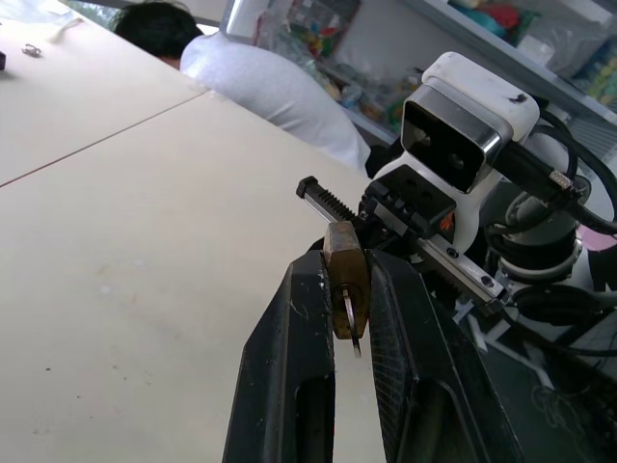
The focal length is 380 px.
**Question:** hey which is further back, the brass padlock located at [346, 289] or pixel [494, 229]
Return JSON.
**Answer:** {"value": "pixel [494, 229]"}

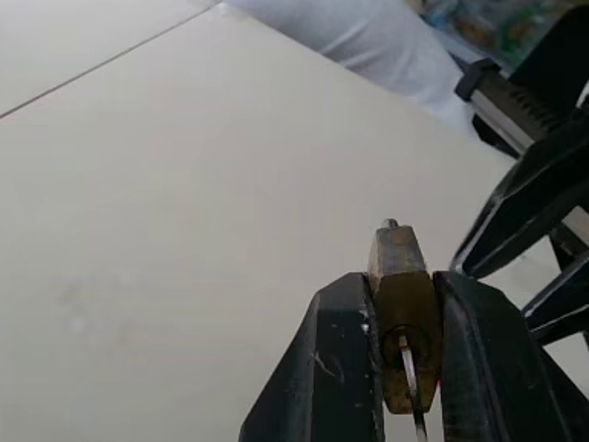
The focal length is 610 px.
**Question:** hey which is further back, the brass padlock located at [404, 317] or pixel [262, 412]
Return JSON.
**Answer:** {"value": "brass padlock located at [404, 317]"}

